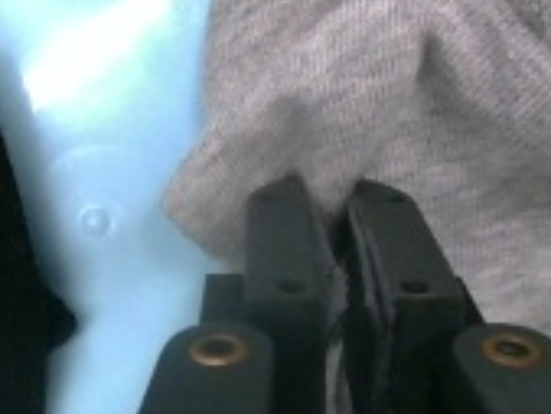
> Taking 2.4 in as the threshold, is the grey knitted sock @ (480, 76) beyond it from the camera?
yes
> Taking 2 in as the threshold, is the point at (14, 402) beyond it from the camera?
yes
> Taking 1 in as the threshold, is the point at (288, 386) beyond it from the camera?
yes
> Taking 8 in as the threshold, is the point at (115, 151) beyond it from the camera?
no
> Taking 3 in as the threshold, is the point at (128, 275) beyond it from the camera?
yes
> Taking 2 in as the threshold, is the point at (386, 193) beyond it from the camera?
yes
